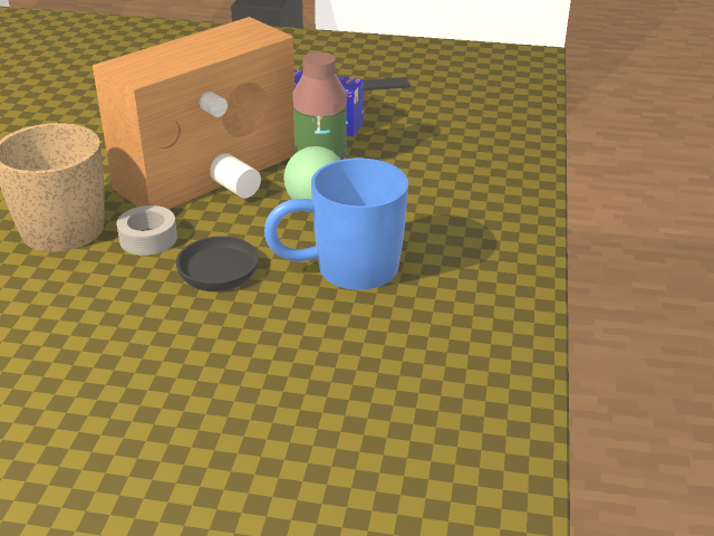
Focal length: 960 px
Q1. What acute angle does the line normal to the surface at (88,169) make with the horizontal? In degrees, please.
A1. 2°

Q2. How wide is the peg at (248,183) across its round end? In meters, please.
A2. 0.029 m

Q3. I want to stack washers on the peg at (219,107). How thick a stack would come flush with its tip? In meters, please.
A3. 0.018 m

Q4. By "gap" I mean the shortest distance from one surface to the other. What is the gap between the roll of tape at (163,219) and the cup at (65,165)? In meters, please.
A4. 0.016 m

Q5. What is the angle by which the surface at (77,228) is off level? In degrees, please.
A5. 82°

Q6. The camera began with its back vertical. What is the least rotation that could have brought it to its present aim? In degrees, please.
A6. 36°

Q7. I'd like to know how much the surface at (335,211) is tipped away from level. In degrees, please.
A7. 90°

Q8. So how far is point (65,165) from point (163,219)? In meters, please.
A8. 0.105 m

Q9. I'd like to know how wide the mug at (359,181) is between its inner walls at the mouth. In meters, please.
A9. 0.072 m

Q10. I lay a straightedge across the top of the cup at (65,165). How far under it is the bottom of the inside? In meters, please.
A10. 0.078 m

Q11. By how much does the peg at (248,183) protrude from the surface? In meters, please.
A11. 0.040 m

